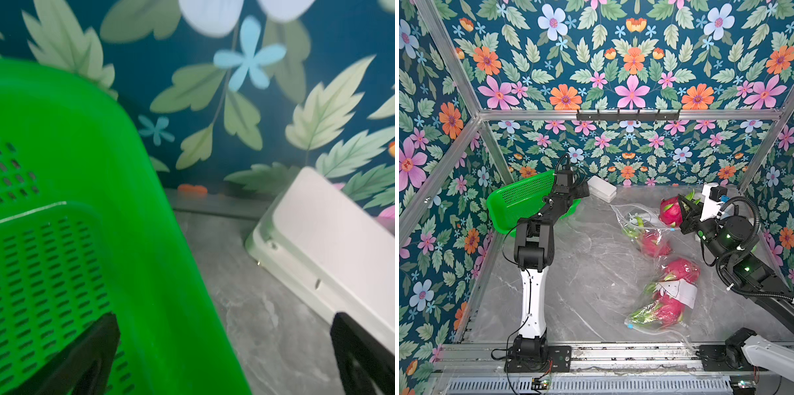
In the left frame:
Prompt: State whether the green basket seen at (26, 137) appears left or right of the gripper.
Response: Left

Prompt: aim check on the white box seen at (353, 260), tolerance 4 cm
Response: Nope

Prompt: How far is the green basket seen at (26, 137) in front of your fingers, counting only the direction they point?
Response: 7.5 cm

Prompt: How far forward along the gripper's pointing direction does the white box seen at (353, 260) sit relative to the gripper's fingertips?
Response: 6.4 cm

